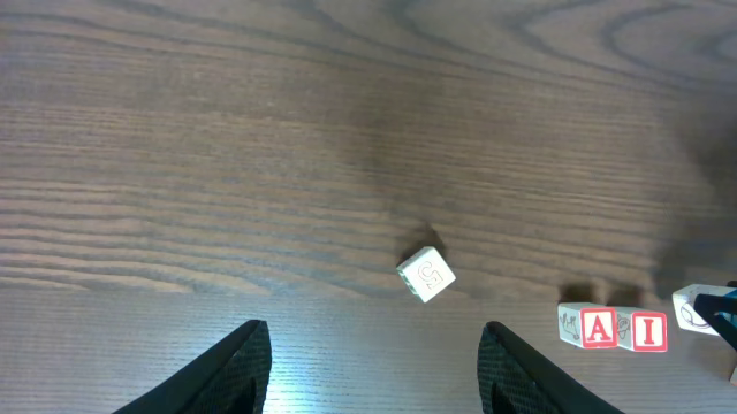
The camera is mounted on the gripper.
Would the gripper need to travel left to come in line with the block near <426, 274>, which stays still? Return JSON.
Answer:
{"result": false}
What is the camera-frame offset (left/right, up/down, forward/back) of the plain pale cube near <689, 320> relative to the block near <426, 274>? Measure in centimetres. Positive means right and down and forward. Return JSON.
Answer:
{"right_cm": 21.9, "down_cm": 4.3, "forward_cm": 2.4}
